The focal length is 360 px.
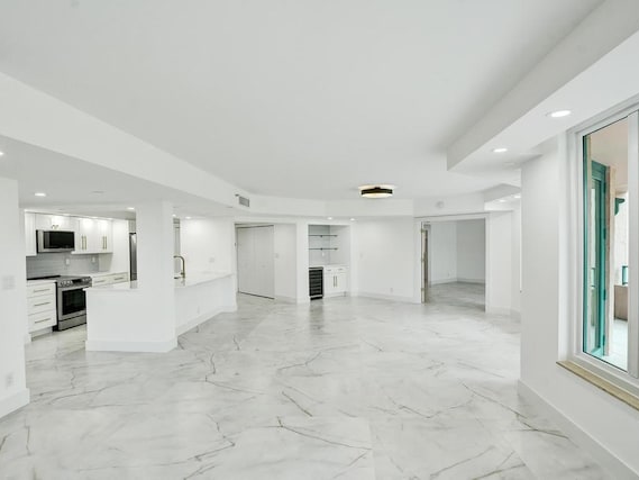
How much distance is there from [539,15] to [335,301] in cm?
786

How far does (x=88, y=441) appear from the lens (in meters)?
2.75

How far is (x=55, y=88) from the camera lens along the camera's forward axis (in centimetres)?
219

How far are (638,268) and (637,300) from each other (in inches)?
8.0

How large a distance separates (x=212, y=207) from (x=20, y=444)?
3794 millimetres

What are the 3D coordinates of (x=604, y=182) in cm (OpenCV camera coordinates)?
(225, -45, 279)

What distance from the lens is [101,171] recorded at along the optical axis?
9.72 ft

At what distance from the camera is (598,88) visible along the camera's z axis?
1.72 meters

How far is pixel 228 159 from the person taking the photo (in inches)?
161

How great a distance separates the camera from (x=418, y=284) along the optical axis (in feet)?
28.6

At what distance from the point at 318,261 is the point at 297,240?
155 cm

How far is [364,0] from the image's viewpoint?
1.42 metres

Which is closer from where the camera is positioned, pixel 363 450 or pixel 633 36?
pixel 633 36

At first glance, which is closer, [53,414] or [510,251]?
[53,414]

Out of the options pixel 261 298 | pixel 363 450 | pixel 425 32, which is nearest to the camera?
pixel 425 32

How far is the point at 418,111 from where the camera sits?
2.68 m

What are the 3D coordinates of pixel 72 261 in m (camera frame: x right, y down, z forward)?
(-5.04, 0.44, 7.30)

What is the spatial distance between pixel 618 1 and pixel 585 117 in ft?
3.03

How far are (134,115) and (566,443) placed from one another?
405 cm

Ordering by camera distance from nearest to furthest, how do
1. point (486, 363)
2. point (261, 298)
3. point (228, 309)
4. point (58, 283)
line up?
point (486, 363), point (58, 283), point (228, 309), point (261, 298)

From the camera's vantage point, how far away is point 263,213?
728cm

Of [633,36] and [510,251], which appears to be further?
[510,251]

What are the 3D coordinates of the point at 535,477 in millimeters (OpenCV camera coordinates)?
(1393, 1530, 2285)
